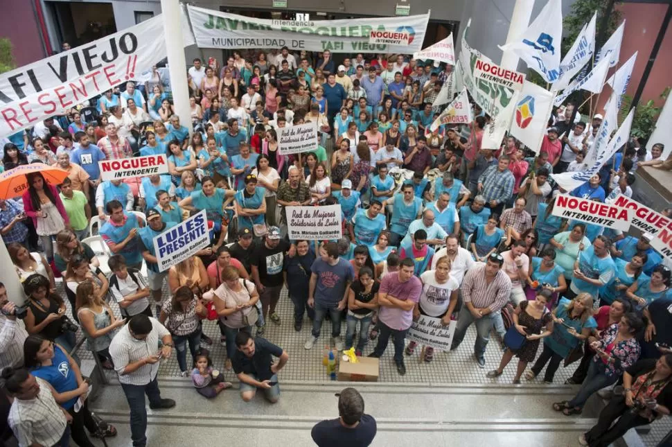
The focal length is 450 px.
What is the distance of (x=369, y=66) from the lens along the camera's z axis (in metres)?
11.7

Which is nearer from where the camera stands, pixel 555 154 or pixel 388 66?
pixel 555 154

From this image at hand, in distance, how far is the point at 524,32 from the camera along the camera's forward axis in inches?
296

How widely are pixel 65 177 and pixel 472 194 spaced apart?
6570 mm

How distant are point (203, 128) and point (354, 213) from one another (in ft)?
14.3

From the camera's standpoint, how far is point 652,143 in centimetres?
1177

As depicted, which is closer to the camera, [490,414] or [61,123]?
[490,414]

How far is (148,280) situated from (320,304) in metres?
2.34

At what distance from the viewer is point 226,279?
4871 mm

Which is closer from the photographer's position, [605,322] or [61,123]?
[605,322]

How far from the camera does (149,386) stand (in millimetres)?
4676

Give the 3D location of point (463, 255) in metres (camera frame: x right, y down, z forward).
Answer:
(1.65, 0.41, 5.83)

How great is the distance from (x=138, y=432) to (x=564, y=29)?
1648 centimetres

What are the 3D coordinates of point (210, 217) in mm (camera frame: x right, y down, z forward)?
(-1856, -82, 6656)

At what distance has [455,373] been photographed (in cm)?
574

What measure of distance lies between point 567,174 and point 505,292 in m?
3.08

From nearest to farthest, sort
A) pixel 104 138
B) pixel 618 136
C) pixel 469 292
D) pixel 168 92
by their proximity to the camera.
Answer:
pixel 469 292, pixel 618 136, pixel 104 138, pixel 168 92

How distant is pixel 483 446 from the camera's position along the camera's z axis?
4.64 meters

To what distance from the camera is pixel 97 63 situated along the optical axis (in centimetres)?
571

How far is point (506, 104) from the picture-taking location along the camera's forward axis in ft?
25.1

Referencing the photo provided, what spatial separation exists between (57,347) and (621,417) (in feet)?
17.8

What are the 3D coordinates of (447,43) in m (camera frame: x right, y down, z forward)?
(2.40, -3.89, 9.75)

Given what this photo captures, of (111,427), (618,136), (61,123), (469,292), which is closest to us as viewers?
(111,427)
